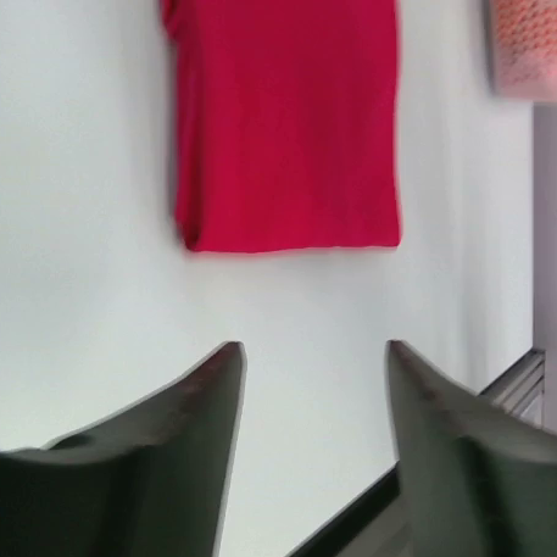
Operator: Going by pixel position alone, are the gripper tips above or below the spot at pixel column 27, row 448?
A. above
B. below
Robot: A.
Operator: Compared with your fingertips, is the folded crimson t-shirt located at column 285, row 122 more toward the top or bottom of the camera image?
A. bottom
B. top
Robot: B.
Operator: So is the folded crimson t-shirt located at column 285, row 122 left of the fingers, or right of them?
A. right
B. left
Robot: B.
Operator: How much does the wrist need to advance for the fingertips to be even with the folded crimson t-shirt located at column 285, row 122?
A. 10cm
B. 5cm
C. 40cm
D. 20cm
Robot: D.
